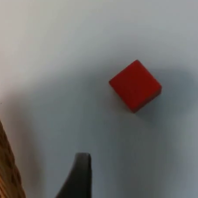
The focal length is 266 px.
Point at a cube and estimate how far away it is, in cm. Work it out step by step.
Position in the image: (135, 85)
Endpoints: (120, 98), (151, 74)
Apparent size = √((151 - 120)² + (98 - 74)²) = 39 px
True size ≈ 4.8 cm
Distance from the camera = focal length · true size / apparent size = 266 · 4.8 / 39 = 32.7 cm
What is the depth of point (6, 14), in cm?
48.2
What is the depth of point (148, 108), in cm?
38.1
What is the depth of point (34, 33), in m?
0.459
